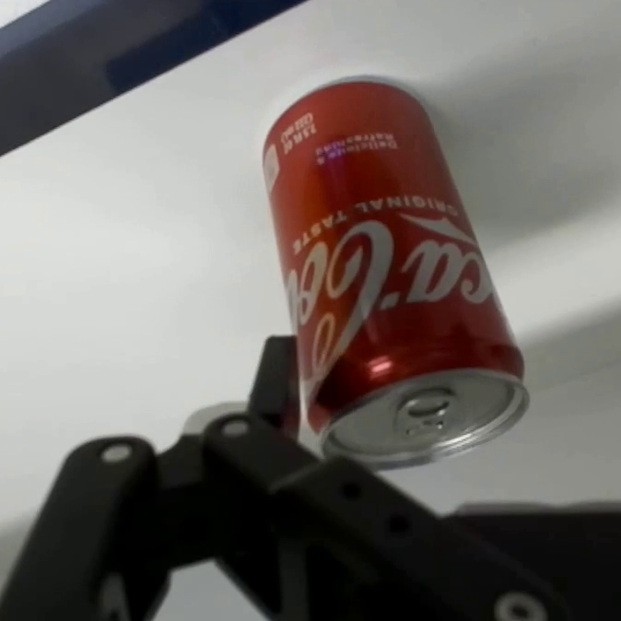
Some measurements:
> Give your best guess for how wide the can is. Measure in millimetres. Answer in JSON.
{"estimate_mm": 56}
> real length of the can (millimetres)? Answer in JSON.
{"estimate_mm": 114}
> what is distance of the can to the camera
Measure in millimetres. Answer in JSON.
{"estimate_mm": 183}
